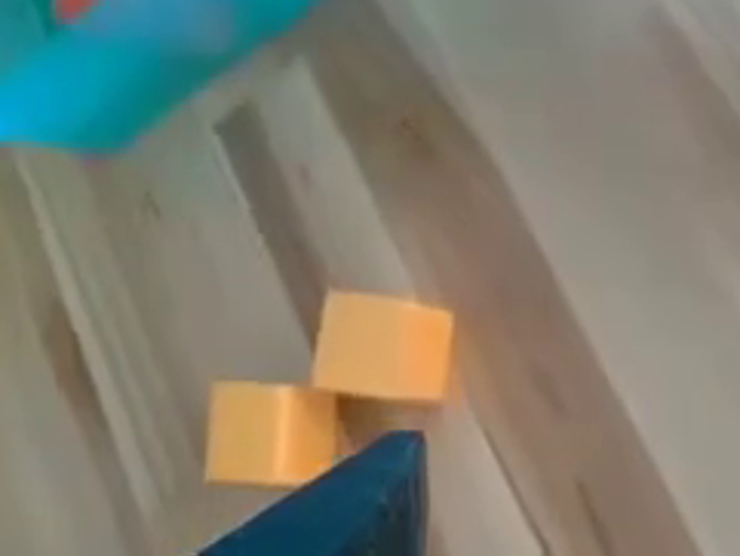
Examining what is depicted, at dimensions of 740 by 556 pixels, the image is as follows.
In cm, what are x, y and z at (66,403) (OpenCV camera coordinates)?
(-11.1, 4.8, 40.4)

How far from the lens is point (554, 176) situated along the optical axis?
313 mm

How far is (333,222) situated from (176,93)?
84 millimetres

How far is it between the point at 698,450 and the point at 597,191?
0.280 ft

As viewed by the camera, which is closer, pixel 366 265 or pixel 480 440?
pixel 480 440

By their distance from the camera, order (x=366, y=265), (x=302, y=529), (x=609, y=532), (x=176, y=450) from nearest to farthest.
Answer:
(x=302, y=529), (x=609, y=532), (x=366, y=265), (x=176, y=450)

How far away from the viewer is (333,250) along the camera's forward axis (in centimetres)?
35.2

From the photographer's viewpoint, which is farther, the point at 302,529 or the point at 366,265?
the point at 366,265

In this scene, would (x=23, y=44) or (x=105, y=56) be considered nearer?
(x=105, y=56)

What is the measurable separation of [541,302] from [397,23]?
0.114 meters

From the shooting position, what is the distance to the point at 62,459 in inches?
15.80

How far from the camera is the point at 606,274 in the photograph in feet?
0.982

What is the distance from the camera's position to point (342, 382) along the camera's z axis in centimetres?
30.7

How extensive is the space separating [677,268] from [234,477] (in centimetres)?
15.1

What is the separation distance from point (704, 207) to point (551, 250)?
5.0 cm

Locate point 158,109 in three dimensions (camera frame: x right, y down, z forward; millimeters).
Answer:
(-76, -63, 394)

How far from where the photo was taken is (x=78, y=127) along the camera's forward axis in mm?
385

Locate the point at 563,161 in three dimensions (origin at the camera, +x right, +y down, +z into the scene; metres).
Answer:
(0.062, -0.037, 0.312)

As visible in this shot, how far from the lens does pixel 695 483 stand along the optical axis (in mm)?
276

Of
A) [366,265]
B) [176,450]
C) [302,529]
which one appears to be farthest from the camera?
[176,450]

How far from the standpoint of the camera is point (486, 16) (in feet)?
1.097

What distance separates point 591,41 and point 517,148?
42 millimetres

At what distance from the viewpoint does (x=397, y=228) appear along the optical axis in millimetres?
340
